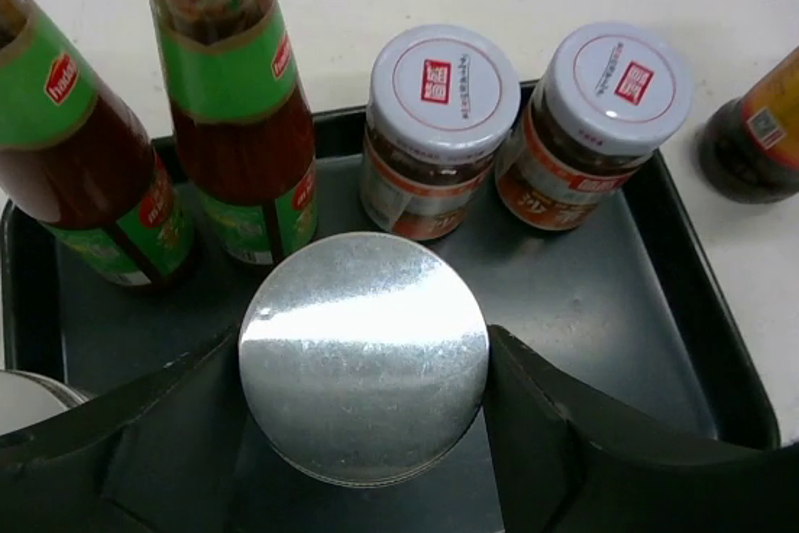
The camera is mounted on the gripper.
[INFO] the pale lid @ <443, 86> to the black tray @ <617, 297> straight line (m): 0.16
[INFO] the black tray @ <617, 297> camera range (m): 0.31
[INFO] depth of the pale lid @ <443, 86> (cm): 23
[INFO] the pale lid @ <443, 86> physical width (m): 0.06
